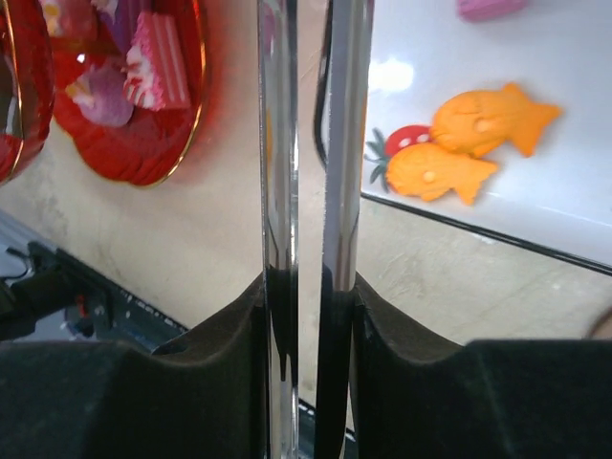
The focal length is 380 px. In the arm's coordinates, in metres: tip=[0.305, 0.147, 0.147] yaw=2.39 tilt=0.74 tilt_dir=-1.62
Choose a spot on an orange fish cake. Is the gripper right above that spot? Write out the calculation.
Orange fish cake: at (424, 171)
Spot straight below the gripper: (401, 205)
Error right in the picture ≈ 0.014 m
Error up in the picture ≈ 0.025 m
Picture right, in the arm's axes = (cos(yaw), sin(yaw)) = (cos(2.39), sin(2.39)) = (-0.731, 0.683)
Picture up, in the arm's axes = (-sin(yaw), cos(yaw)) = (-0.683, -0.731)
Move = error right * picture right + error up * picture up = 0.014 * (-0.731, 0.683) + 0.025 * (-0.683, -0.731) = (-0.027, -0.009) m
Target = tip + move = (0.305, 0.147) + (-0.027, -0.009) = (0.278, 0.138) m
Length of the move = sqrt((-0.027)^2 + (-0.009)^2) = 0.028 m
Lined up (within 0.02 m)? 0.028 >= 0.02, so no
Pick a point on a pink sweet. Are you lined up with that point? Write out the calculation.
Pink sweet: at (156, 83)
Spot straight below the gripper: (401, 205)
Error right in the picture ≈ -0.197 m
Error up in the picture ≈ 0.077 m
Picture right, in the arm's axes = (cos(yaw), sin(yaw)) = (cos(2.39), sin(2.39)) = (-0.731, 0.683)
Picture up, in the arm's axes = (-sin(yaw), cos(yaw)) = (-0.683, -0.731)
Move = error right * picture right + error up * picture up = -0.197 * (-0.731, 0.683) + 0.077 * (-0.683, -0.731) = (0.091, -0.191) m
Target = tip + move = (0.305, 0.147) + (0.091, -0.191) = (0.396, -0.044) m
Length of the move = sqrt(0.091^2 + (-0.191)^2) = 0.212 m
Lined up (within 0.02 m)? 0.212 >= 0.02, so no
